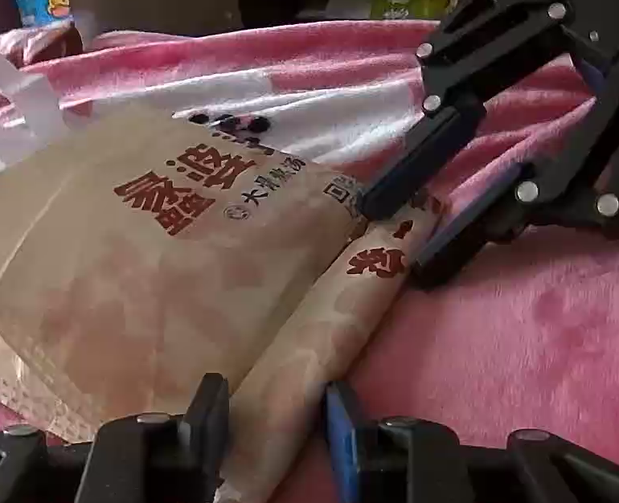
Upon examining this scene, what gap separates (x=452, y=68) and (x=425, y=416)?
0.140m

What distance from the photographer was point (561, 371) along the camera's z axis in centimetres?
15.5

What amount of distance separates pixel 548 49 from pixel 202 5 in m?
0.870

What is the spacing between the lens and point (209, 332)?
0.175 m

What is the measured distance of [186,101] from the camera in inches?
12.86

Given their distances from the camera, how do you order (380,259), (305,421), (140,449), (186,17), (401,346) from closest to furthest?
(140,449) < (305,421) < (401,346) < (380,259) < (186,17)

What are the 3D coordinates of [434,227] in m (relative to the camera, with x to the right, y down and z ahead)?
(0.047, -0.009, 0.223)

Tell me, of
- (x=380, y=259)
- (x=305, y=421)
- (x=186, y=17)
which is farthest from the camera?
(x=186, y=17)

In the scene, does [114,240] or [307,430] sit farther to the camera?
[114,240]

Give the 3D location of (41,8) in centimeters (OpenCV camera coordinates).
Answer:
(-71.0, -65.3, 140.3)

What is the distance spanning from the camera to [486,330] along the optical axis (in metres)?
0.173

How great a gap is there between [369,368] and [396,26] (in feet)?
0.857

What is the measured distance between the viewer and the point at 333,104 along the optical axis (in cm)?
29.1

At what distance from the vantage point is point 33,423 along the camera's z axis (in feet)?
0.524

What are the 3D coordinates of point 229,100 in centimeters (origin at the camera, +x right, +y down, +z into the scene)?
(-4.4, -8.4, 32.7)

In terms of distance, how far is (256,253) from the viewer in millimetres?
202

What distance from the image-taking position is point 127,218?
20.1cm

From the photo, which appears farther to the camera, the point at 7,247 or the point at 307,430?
the point at 7,247

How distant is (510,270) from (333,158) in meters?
0.101

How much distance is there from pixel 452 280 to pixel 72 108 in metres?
0.246

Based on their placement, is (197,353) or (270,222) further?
(270,222)

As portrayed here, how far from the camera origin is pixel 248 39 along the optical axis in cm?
37.2
